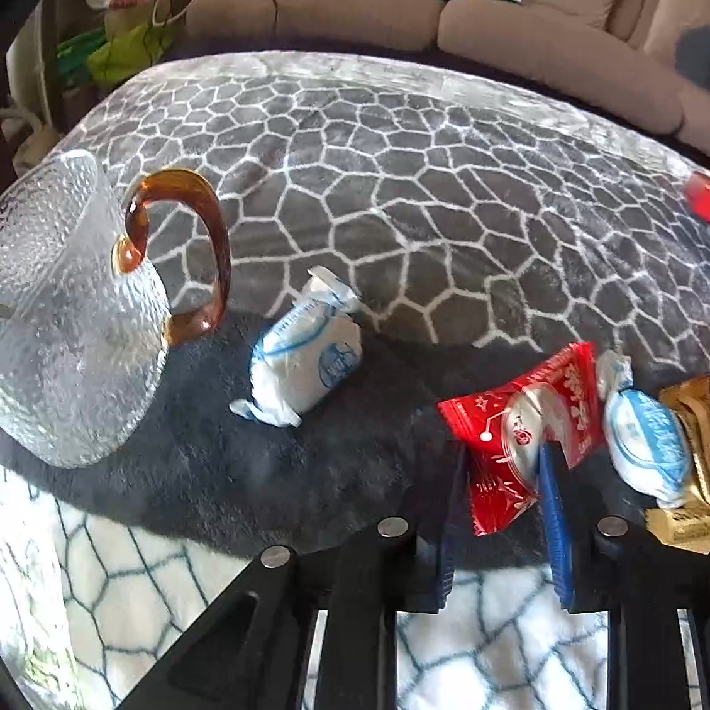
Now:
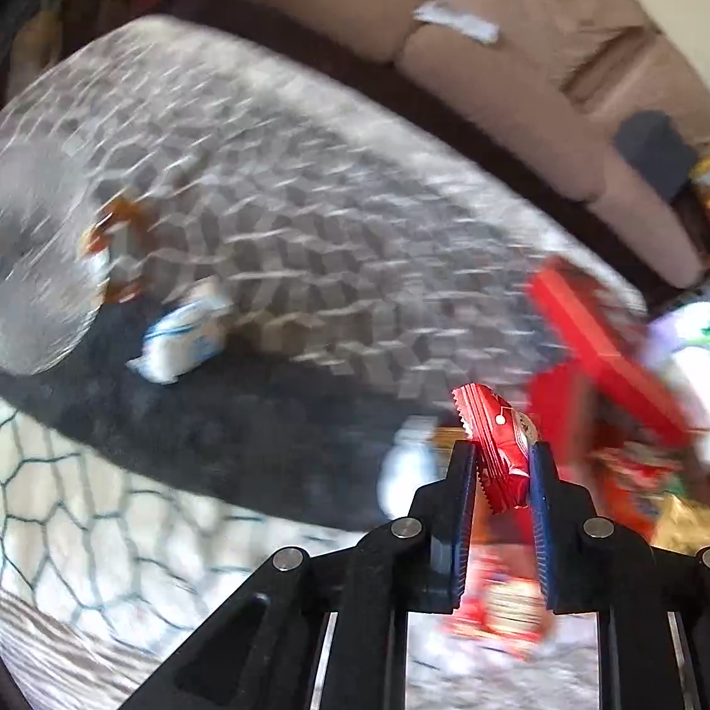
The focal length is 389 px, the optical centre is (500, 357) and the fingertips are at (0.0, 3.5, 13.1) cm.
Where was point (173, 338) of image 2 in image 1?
[289, 357]
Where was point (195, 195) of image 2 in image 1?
[270, 191]
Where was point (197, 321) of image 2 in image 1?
[318, 324]
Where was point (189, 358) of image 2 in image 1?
[319, 379]
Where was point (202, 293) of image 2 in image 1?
[315, 288]
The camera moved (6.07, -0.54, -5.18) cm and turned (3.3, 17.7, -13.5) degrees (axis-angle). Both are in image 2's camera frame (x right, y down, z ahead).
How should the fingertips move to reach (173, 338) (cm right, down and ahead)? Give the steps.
Match in image 1: (289, 357)
Lens distortion: too large to triangulate
Estimated depth ~ 13.8 cm
Right of the camera ~ -15.8 cm
Down from the camera ~ -0.9 cm
From the fingertips = (right, down, depth) - fingertips = (-15.8, -0.9, 13.8) - (0.0, 3.5, 13.1) = (-15.8, -4.4, 0.7) cm
Between the fingers? no
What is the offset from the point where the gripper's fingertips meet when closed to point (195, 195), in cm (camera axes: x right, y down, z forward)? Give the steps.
Match in image 1: (270, 191)
Lens distortion: too large to triangulate
Estimated depth ~ 18.8 cm
Right of the camera ~ -21.0 cm
Down from the camera ~ -11.1 cm
From the fingertips = (right, down, depth) - fingertips = (-21.0, -11.1, 18.8) - (0.0, 3.5, 13.1) = (-21.0, -14.6, 5.7) cm
Between the fingers? no
